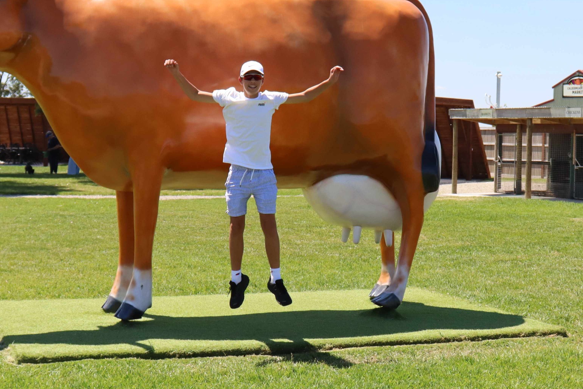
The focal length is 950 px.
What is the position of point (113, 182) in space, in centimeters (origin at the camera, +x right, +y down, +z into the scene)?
(-139, -10, 758)

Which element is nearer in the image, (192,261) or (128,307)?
(128,307)

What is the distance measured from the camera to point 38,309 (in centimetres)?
813

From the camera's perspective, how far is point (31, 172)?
108ft

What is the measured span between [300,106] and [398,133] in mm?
887

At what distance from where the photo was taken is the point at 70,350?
6.61 m

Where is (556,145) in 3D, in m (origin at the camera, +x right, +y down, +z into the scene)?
(7.16, -1.33, 25.33)

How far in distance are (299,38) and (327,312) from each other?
2.31 metres

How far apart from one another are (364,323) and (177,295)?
228cm

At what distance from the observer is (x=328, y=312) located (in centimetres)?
810

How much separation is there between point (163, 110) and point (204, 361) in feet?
6.54

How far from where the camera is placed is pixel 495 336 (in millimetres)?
7261

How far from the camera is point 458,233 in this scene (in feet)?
50.4

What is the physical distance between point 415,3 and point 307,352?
338cm

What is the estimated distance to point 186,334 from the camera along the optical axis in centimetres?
713

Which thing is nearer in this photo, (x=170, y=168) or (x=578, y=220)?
(x=170, y=168)

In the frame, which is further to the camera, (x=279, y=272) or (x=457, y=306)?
(x=457, y=306)

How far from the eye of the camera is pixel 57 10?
748 cm

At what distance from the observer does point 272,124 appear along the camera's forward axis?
758 cm

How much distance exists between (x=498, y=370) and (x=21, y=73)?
13.8ft

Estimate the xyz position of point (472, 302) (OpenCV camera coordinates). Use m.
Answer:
(1.70, 1.01, 8.84)

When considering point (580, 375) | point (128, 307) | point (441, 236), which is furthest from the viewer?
point (441, 236)

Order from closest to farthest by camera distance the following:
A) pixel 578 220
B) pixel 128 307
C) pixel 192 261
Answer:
pixel 128 307, pixel 192 261, pixel 578 220
